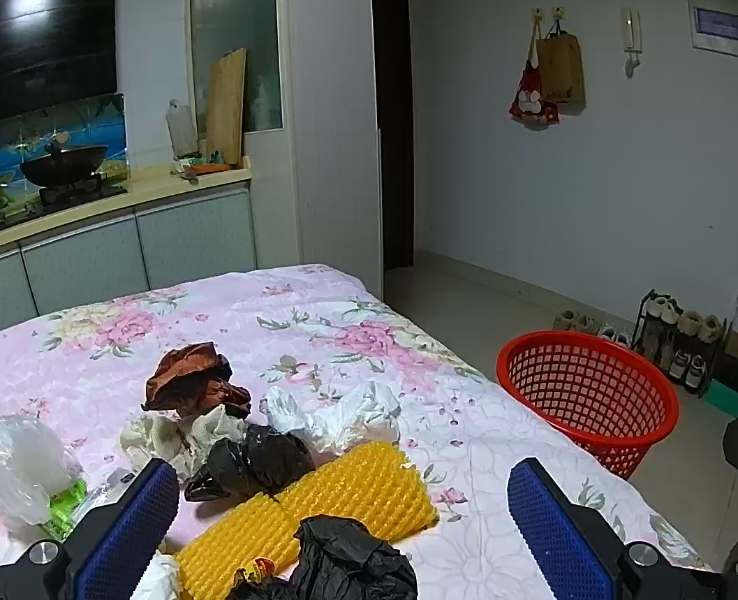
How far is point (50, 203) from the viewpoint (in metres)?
1.116

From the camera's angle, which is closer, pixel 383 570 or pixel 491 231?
pixel 383 570

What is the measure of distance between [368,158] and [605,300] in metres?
1.412

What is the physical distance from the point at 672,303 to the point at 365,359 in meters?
1.754

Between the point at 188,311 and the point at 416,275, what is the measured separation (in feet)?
7.179

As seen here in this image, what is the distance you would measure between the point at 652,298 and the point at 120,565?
6.538ft

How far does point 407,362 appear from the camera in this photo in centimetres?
39.4

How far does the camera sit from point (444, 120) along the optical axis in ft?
7.726

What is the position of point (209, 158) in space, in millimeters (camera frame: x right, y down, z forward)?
(-556, -516, 1408)

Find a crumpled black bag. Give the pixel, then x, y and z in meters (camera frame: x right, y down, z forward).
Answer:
[341, 597], at (-0.009, 0.113, 0.136)

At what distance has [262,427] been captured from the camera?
24.9cm

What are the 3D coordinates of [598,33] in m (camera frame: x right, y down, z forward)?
(1.070, -1.260, 1.499)

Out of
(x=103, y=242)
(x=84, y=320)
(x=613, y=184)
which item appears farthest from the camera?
(x=613, y=184)

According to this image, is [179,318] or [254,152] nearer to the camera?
[179,318]

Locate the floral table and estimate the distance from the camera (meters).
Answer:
(481, 583), 0.188 meters

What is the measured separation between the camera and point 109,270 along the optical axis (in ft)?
3.610

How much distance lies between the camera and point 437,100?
2337mm

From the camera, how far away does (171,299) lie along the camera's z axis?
0.541 m

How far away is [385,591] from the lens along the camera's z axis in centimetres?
14.1
